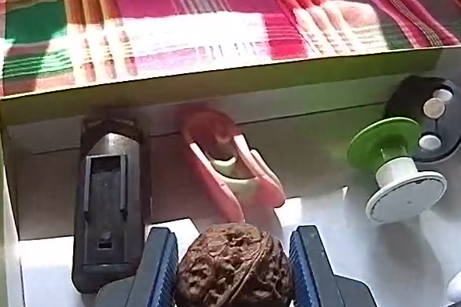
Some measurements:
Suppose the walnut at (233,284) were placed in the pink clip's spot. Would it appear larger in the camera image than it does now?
No
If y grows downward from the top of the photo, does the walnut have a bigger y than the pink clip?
Yes
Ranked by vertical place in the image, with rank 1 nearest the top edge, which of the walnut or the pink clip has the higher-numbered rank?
The walnut
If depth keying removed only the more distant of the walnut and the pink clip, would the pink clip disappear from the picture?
Yes
